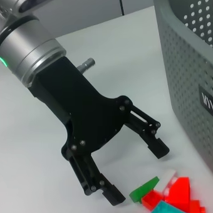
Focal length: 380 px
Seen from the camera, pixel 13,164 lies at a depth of 47.5 centimetres.
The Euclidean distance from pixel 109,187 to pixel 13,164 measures 16.1 centimetres.
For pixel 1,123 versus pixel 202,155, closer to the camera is pixel 202,155.
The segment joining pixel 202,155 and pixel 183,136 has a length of 5.7 centimetres.
